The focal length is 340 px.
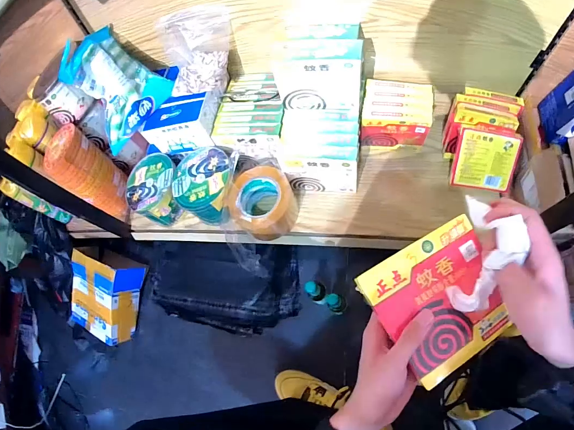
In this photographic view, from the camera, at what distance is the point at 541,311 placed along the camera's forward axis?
20.6cm

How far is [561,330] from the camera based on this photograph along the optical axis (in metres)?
0.19

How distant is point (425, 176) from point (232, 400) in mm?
643

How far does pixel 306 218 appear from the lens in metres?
0.69

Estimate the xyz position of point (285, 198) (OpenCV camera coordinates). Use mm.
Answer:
(-3, -30, 610)

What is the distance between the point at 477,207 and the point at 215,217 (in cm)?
51.0

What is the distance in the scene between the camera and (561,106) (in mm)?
461

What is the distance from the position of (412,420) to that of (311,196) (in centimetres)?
53.2

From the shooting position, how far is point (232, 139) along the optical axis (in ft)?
2.10

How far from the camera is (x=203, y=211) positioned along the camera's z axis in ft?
2.18

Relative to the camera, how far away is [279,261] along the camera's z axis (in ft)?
2.60

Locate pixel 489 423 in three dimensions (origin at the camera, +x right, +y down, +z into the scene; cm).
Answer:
(44.6, 49.9, 56.8)

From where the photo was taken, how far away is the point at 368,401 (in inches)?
10.66

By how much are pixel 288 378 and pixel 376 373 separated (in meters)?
0.45

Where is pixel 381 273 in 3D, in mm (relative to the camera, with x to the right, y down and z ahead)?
(87, 54, 297)

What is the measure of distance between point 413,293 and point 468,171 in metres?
0.44

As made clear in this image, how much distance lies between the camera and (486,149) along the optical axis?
0.58 metres
